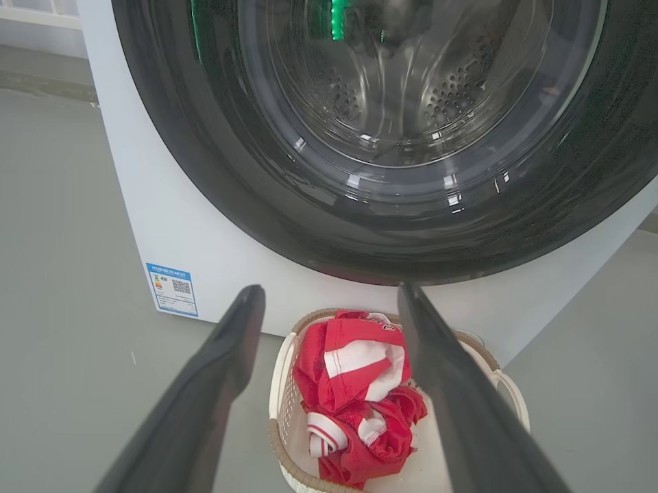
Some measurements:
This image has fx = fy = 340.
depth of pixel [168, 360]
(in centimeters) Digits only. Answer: 49.5
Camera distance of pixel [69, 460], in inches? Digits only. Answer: 15.0
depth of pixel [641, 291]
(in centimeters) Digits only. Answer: 95.1
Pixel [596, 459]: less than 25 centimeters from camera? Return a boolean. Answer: false
